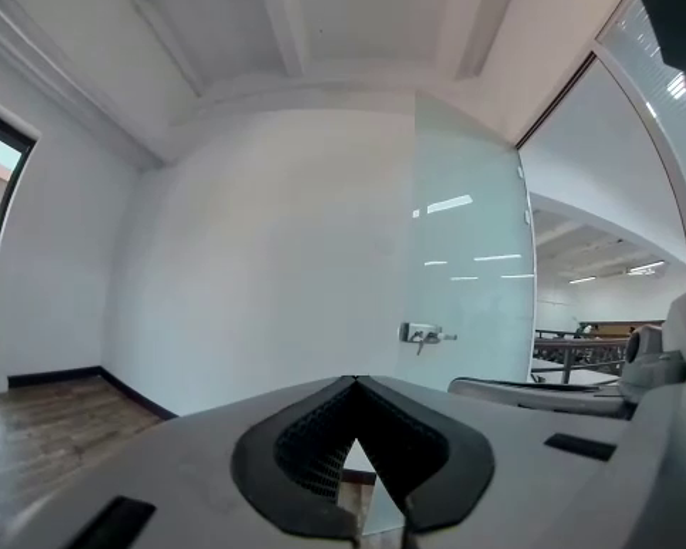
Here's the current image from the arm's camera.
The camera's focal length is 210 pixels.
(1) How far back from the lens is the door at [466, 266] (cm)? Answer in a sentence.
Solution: The door at [466, 266] lies at roughly 93.9 cm from the camera.
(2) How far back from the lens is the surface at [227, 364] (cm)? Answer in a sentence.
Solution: The surface at [227, 364] lies at roughly 118.1 cm from the camera.
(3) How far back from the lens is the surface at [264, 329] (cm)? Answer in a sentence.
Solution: The surface at [264, 329] lies at roughly 119.2 cm from the camera.
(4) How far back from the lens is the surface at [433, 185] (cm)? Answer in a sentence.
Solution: The surface at [433, 185] lies at roughly 95.4 cm from the camera.
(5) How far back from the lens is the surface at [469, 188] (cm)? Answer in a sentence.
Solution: The surface at [469, 188] lies at roughly 99.1 cm from the camera.
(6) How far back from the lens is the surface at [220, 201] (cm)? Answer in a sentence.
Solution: The surface at [220, 201] lies at roughly 134.4 cm from the camera.
